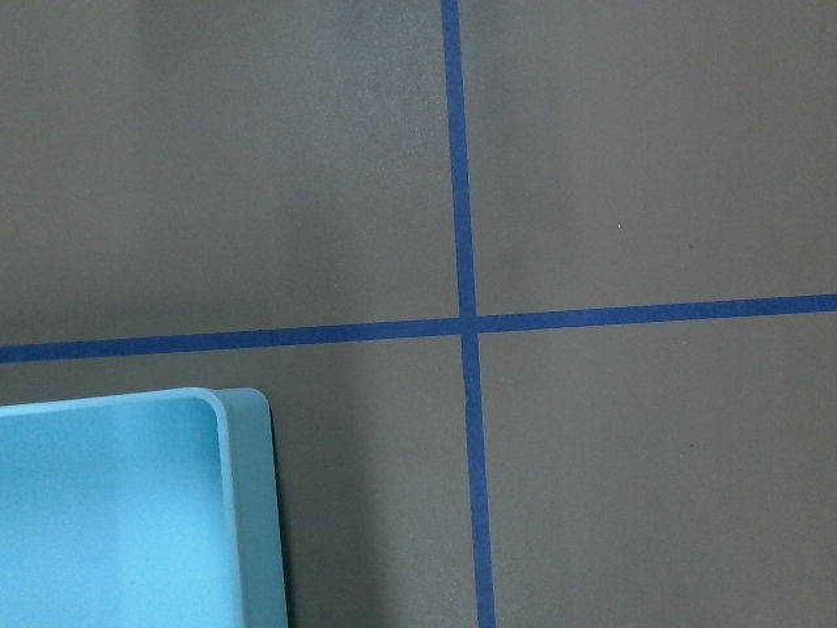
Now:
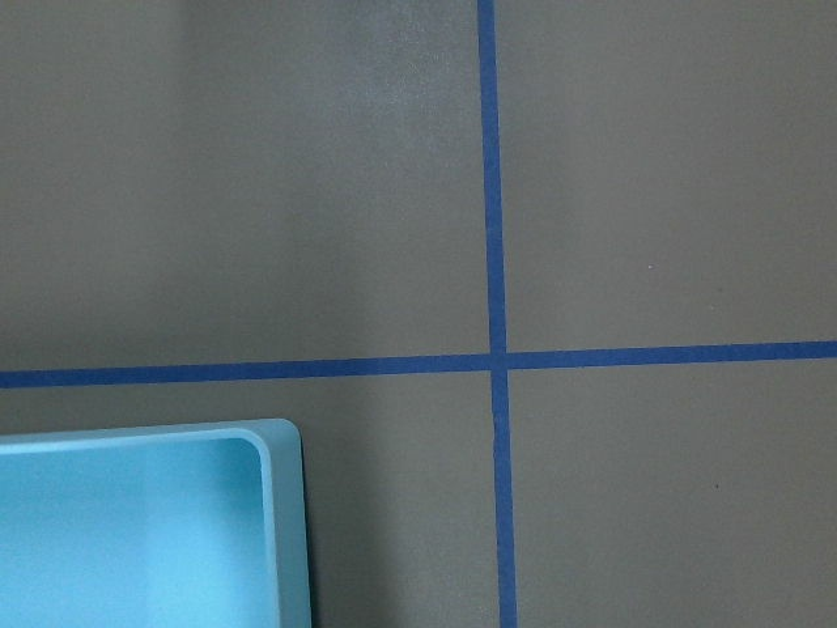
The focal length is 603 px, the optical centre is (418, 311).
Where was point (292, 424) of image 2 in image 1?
[260, 393]
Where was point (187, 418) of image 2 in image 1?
[154, 390]
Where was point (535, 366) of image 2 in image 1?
[506, 329]
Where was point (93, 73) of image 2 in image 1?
[51, 44]
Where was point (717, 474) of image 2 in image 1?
[692, 433]
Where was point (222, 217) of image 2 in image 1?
[185, 186]
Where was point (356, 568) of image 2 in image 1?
[329, 538]
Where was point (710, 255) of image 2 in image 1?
[680, 212]
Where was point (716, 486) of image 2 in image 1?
[691, 445]
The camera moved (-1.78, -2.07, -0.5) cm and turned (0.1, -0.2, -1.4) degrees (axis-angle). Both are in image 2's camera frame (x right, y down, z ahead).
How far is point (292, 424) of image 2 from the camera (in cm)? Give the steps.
In image 1: (260, 393)
Lens distortion: small
Corrected for the turn = (260, 393) rotated by (-0.1, 0.2, 1.4) degrees = (260, 390)
Parallax in y = 390 - 424 = -34 px
Pixels from centre = 390 - 311 = 79 px
Depth = (focal length · move down - pixels from centre · move ahead) / parallax = (603 · (-2.07) - 79 · (-0.5)) / (-34) = (-1248.21 - (-39.5)) / (-34) = -1208.71 / (-34) = 35.6 cm
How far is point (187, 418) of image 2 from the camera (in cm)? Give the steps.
In image 1: (154, 390)
Lens distortion: small
Corrected for the turn = (154, 390) rotated by (-0.1, 0.2, 1.4) degrees = (155, 385)
Parallax in y = 385 - 418 = -33 px
Pixels from centre = 385 - 311 = 74 px
Depth = (focal length · move down - pixels from centre · move ahead) / parallax = (603 · (-2.07) - 74 · (-0.5)) / (-33) = (-1248.21 - (-37)) / (-33) = -1211.21 / (-33) = 36.7 cm
